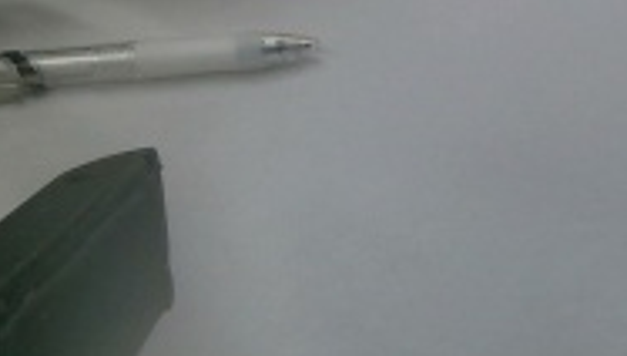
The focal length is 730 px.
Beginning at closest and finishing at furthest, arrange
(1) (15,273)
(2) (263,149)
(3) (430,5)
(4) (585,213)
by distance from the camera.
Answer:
(1) (15,273), (4) (585,213), (2) (263,149), (3) (430,5)

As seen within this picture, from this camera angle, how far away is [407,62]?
0.212m

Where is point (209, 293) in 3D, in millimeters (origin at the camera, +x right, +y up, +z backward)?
(-22, -26, -171)

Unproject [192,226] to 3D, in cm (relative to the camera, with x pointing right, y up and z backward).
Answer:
(-2.8, -1.1, -18.5)

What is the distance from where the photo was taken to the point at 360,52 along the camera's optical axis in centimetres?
21.9

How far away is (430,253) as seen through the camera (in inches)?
6.49

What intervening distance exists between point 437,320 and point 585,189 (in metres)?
0.049

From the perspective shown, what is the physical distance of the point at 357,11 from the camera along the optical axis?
234 millimetres

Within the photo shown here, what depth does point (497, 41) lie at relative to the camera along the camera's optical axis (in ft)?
0.689

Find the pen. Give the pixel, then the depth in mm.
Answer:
(119, 62), 226 mm

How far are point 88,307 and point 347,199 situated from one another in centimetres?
10.9

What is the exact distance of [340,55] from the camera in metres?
0.220

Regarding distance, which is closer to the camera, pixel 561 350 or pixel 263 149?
pixel 561 350

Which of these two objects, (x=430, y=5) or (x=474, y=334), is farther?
(x=430, y=5)

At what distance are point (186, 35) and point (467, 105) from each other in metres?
0.099

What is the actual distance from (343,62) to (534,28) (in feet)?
0.192

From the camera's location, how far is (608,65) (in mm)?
194

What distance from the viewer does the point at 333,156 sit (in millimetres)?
192
